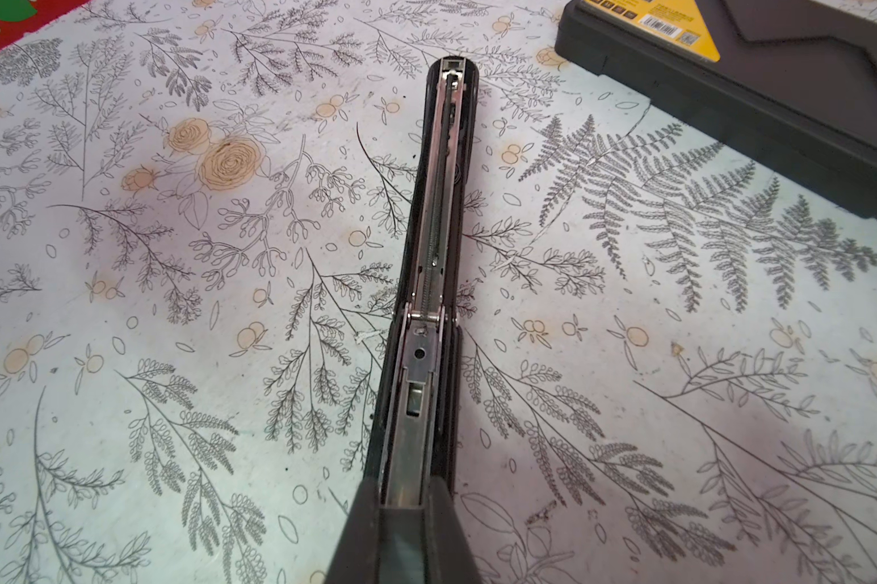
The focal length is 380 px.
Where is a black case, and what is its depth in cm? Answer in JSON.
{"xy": [824, 94], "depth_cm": 17.7}
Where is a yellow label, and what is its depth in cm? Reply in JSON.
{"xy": [650, 0], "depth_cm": 21.5}
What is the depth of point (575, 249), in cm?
18.3
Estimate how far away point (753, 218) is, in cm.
18.1
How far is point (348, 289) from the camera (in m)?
0.185
